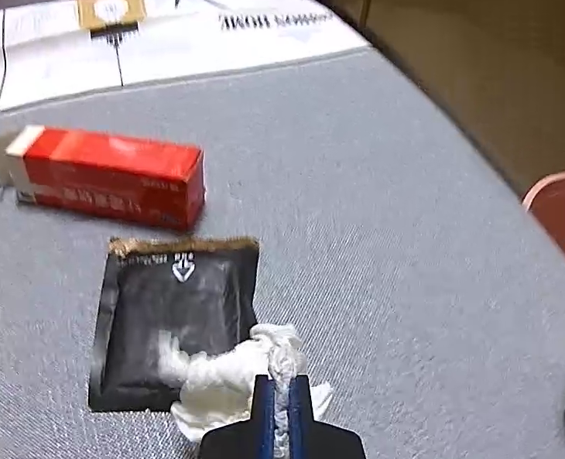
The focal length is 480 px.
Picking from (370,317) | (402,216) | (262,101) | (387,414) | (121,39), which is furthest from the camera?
(121,39)

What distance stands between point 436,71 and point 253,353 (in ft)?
2.575

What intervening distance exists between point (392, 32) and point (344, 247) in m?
0.785

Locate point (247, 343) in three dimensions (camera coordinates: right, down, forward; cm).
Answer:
(-1.0, 3.1, 13.0)

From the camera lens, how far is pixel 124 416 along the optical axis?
165 millimetres

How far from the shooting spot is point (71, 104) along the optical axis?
30.0 cm

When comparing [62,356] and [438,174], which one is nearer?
[62,356]

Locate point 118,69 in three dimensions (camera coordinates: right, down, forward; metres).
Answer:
(-0.123, -0.123, 0.333)

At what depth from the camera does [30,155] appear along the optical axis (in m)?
0.214

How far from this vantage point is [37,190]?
0.228 metres

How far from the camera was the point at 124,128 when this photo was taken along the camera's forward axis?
0.938 ft

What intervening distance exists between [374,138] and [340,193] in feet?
0.185

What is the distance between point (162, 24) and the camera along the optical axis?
14.43 inches

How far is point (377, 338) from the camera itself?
0.655 ft

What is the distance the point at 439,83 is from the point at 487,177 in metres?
0.585

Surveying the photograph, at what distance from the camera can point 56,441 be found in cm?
15.3

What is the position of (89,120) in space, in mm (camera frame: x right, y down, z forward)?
(-126, -73, 289)

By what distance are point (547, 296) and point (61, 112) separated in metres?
0.316

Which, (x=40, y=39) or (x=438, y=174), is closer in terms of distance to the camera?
(x=438, y=174)

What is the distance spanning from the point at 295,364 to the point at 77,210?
162mm

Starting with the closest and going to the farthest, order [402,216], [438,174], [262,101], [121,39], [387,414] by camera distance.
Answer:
[387,414], [402,216], [438,174], [262,101], [121,39]

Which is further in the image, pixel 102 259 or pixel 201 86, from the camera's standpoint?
pixel 201 86

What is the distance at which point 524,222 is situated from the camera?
0.813 feet
